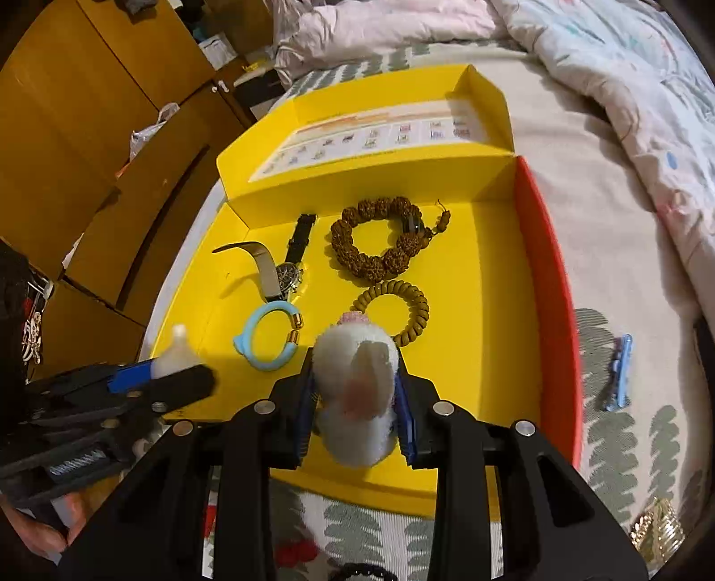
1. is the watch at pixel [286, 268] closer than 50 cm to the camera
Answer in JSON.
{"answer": true}
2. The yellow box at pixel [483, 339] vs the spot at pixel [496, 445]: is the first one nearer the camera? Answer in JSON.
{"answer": false}
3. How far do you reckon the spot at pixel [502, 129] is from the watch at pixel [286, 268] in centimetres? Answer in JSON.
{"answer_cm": 24.9}
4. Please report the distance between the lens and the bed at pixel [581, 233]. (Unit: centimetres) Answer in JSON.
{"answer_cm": 18.4}
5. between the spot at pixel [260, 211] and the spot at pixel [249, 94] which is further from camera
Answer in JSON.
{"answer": "spot at pixel [249, 94]"}
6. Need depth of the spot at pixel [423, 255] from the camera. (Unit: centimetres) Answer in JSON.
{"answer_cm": 22.5}
